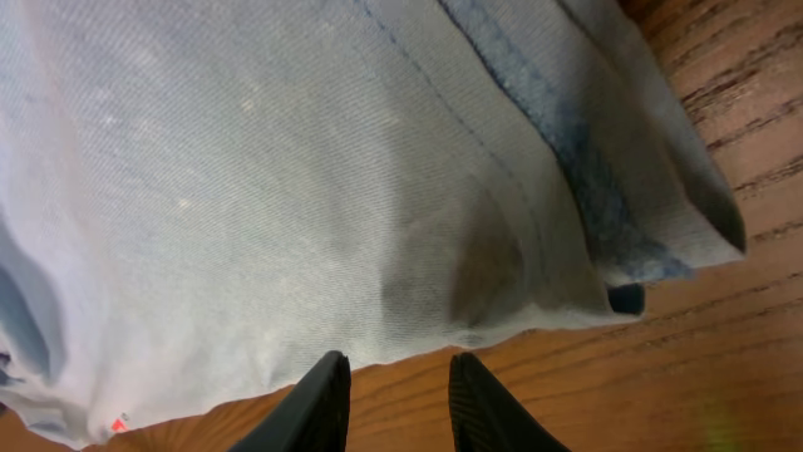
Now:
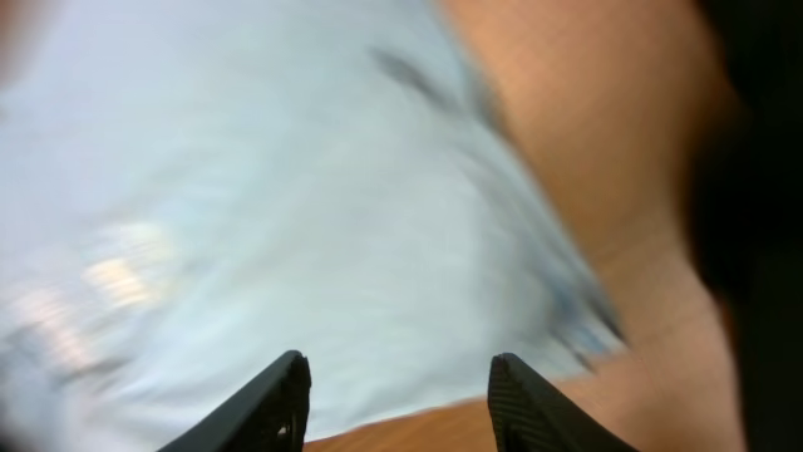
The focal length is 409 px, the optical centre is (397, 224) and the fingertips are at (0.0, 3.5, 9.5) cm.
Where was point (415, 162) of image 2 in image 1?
out of view
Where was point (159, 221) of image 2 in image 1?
out of view
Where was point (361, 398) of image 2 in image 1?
[273, 352]
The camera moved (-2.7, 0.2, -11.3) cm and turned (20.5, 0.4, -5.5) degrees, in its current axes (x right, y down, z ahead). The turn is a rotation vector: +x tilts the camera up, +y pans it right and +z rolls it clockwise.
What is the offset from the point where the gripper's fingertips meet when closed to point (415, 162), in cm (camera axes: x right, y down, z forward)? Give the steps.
Same point in image 1: out of view, so can't triangulate
Depth ≈ 19.5 cm
Right of the camera = (x - centre x) × depth / focal length = (415 - 397) × 19.5 / 409 = 0.9 cm
Down from the camera = (y - centre y) × depth / focal length = (162 - 224) × 19.5 / 409 = -3.0 cm
From the fingertips = (right, down, depth) - fingertips = (0.9, -3.0, 19.5) - (0.0, 3.5, 9.5) = (0.9, -6.5, 10.0) cm
Would the fingertips close on that exact spot? no
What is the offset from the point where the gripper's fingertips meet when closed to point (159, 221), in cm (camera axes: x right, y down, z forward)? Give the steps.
Same point in image 1: out of view, so can't triangulate
Depth ≈ 27.5 cm
Right of the camera = (x - centre x) × depth / focal length = (159 - 397) × 27.5 / 409 = -16.0 cm
Down from the camera = (y - centre y) × depth / focal length = (221 - 224) × 27.5 / 409 = -0.2 cm
From the fingertips = (right, down, depth) - fingertips = (-16.0, -0.2, 27.5) - (0.0, 3.5, 9.5) = (-16.0, -3.7, 18.0) cm
Would the fingertips close on that exact spot? no
